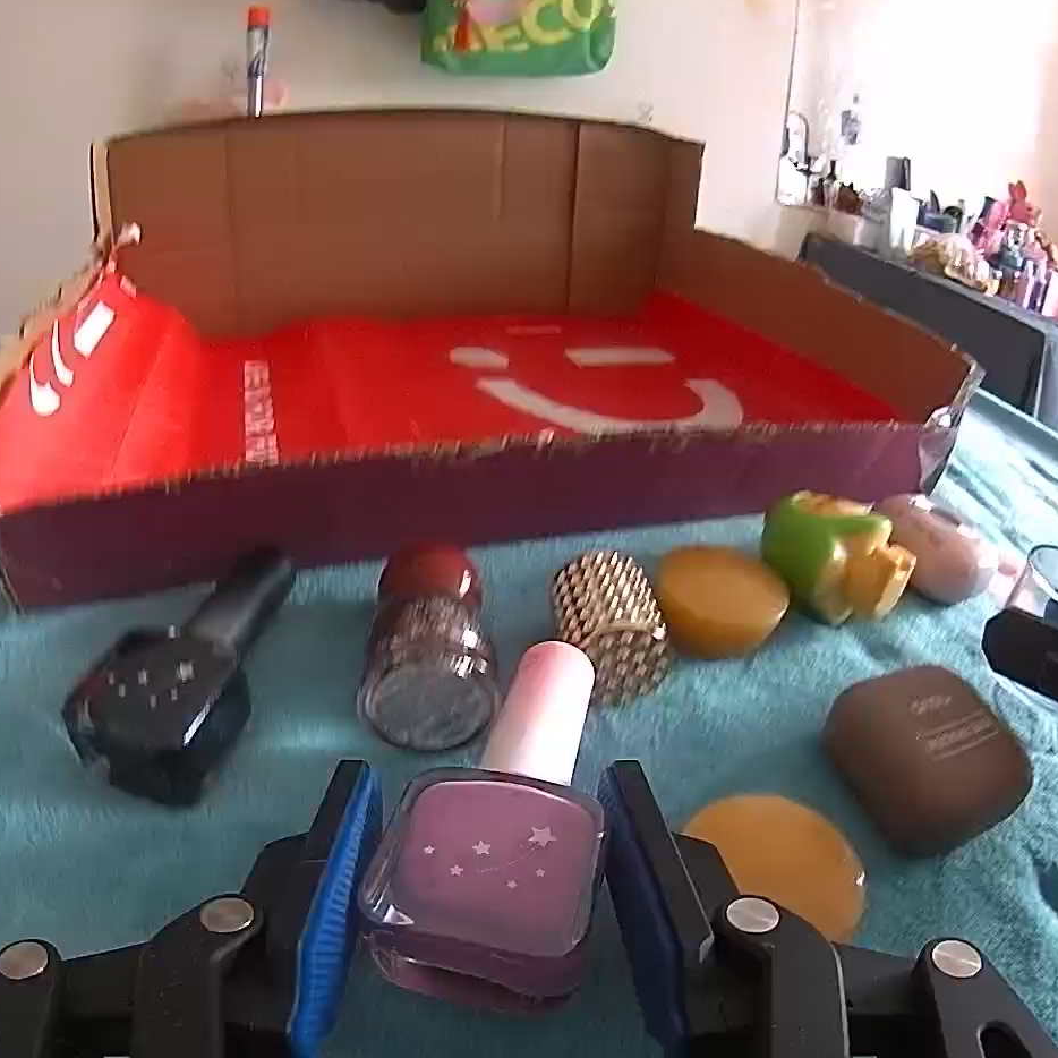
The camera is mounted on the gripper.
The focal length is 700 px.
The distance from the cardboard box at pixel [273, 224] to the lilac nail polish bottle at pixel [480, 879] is 0.38 metres.
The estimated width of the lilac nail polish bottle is 0.03 metres.
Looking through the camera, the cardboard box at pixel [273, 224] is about 0.34 metres away.
